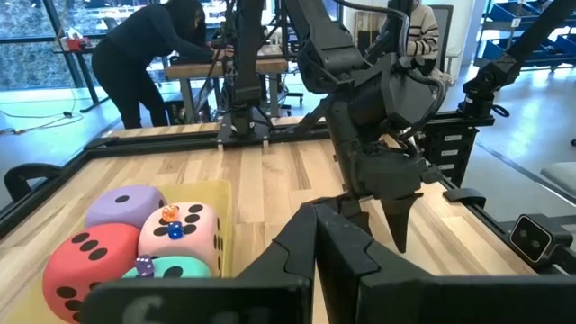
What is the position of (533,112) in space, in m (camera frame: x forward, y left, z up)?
(3.218, -2.715, 0.577)

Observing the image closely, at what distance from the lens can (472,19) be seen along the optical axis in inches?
142.78

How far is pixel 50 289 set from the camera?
10.79 inches

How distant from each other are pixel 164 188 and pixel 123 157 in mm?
321

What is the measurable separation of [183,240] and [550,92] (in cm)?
516.9

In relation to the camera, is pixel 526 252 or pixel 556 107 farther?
pixel 556 107

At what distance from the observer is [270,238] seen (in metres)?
0.419

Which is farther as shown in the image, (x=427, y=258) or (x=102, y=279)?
(x=427, y=258)

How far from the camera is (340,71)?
34.9 centimetres

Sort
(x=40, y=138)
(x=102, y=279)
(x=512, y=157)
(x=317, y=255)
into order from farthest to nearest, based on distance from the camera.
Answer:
1. (x=40, y=138)
2. (x=512, y=157)
3. (x=102, y=279)
4. (x=317, y=255)

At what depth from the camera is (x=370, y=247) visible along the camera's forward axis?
0.232 feet

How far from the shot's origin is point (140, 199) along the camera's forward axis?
376mm

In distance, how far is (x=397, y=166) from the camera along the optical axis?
0.995ft

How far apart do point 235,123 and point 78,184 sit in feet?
1.127

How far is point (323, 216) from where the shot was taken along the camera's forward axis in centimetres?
9.3

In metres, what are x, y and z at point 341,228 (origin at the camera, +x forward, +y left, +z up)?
(0.084, -0.015, -0.018)

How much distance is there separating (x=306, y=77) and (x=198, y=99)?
1.886 meters

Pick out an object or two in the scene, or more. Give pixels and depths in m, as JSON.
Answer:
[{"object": "purple die", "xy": [133, 206], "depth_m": 0.362}]
